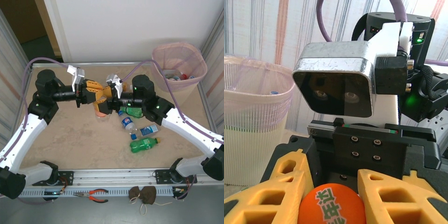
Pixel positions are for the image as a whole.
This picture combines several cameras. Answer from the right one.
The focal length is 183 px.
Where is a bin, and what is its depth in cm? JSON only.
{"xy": [242, 145], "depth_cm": 43.7}
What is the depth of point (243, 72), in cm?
57.7
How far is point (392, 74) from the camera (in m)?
0.09
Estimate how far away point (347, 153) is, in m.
0.14
